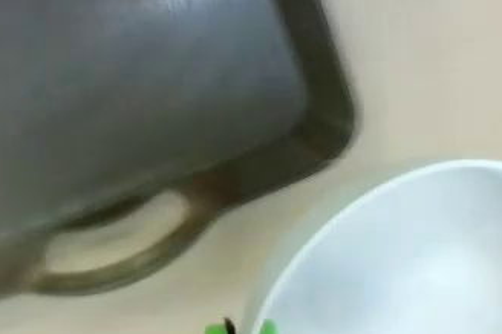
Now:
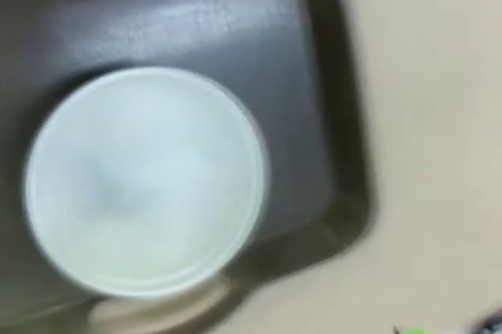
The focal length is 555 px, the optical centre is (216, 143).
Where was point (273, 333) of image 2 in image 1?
[259, 265]
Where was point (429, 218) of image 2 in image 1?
[441, 124]
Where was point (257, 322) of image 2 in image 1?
[238, 252]
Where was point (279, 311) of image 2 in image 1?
[263, 240]
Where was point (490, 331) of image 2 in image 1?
out of view
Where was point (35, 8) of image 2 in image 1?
out of view
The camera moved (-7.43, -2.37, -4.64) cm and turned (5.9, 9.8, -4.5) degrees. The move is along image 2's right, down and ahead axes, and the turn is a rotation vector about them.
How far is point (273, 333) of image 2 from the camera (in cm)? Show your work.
Same point in image 1: (259, 265)
Lens distortion: too large to triangulate
Estimated depth ≈ 35.9 cm
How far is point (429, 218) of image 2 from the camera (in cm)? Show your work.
Same point in image 1: (441, 124)
Lens distortion: too large to triangulate
Estimated depth ≈ 37.7 cm
